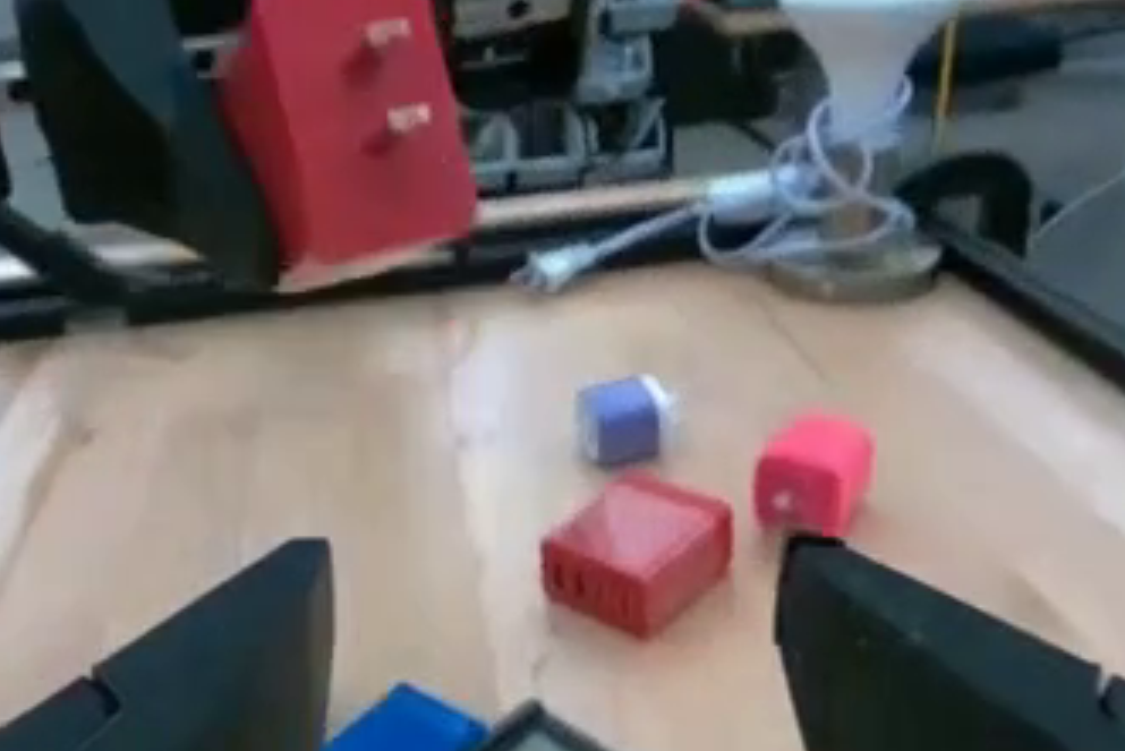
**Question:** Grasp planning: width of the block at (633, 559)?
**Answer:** 5.4 cm

